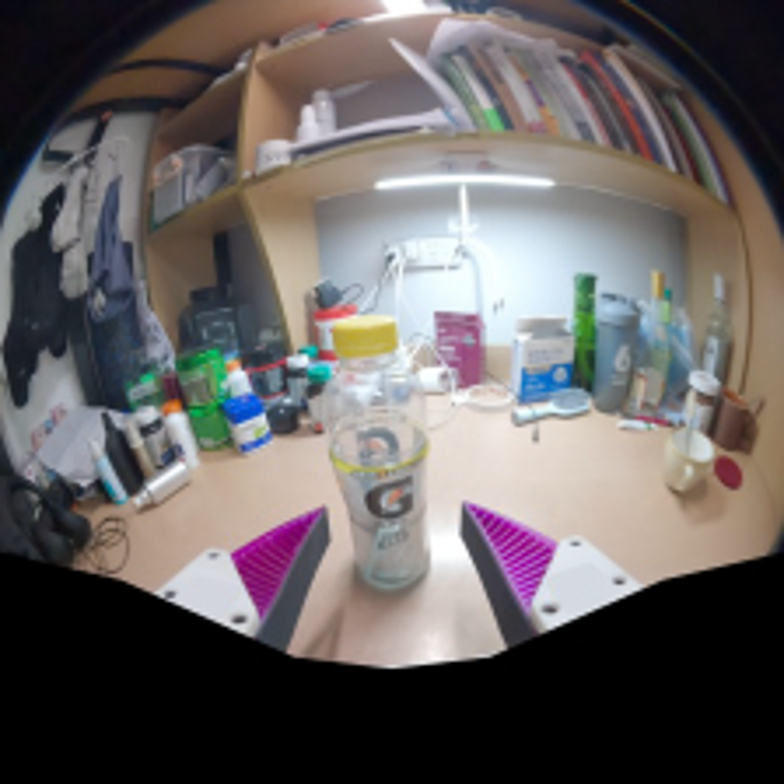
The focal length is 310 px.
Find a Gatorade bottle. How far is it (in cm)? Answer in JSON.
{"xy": [372, 411], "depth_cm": 17.4}
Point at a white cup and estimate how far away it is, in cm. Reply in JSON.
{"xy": [274, 152], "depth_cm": 36.3}
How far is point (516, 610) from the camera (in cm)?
6.6
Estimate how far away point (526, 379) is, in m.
0.540
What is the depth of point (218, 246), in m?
0.779
